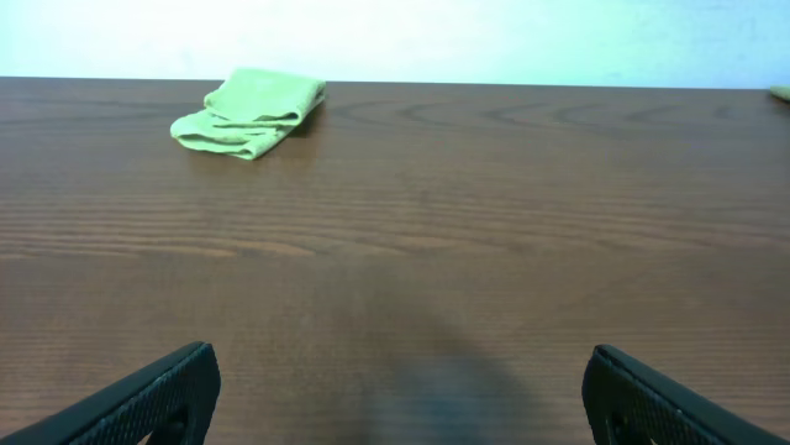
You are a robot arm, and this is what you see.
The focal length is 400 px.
**With respect to the gripper, is the green cloth at pixel (262,103) located on the left or on the right?**
left

**Along the gripper's pointing direction, would the green cloth at pixel (262,103) lie beyond a 70 centimeters advance?**
no

